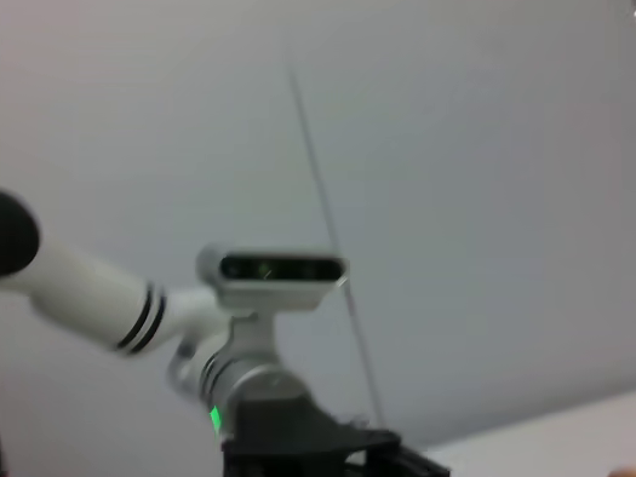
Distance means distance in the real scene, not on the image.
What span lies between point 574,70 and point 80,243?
59.9 centimetres

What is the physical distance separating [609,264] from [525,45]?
0.279 m

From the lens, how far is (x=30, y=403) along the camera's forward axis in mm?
779

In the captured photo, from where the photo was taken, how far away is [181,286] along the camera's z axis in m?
0.804

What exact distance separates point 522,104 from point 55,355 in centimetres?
59.5

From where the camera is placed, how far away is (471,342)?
0.858 metres

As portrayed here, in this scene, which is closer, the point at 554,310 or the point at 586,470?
the point at 586,470

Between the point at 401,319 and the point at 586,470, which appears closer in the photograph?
the point at 586,470

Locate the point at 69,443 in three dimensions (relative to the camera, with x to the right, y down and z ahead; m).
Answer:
(-0.264, 0.218, 0.786)

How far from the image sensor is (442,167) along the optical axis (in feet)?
2.784

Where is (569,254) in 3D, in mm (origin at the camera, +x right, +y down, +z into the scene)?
(299, 19, 874)

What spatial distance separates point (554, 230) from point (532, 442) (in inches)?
9.88

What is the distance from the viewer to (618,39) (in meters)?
0.881

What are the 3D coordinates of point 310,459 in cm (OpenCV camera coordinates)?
(-0.4, 10.9, 36.4)

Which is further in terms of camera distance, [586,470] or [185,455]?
[185,455]

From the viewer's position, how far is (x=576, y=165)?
0.874 metres

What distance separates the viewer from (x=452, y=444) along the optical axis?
810 mm

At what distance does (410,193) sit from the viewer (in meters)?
0.843

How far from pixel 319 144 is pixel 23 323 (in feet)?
1.215

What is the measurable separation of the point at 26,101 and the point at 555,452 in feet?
2.126

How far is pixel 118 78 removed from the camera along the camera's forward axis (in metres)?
0.790
